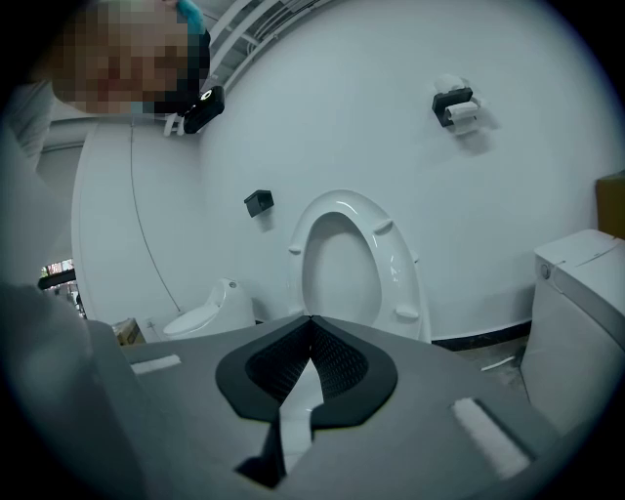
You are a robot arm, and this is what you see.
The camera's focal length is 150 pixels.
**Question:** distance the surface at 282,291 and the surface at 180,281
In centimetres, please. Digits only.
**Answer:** 118.8

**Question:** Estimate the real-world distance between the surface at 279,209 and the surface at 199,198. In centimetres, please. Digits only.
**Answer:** 137.3

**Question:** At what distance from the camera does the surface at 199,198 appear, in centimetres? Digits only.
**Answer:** 150.5

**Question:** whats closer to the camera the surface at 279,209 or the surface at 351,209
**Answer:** surface at 351,209

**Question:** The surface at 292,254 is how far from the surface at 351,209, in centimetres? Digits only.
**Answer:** 21.8

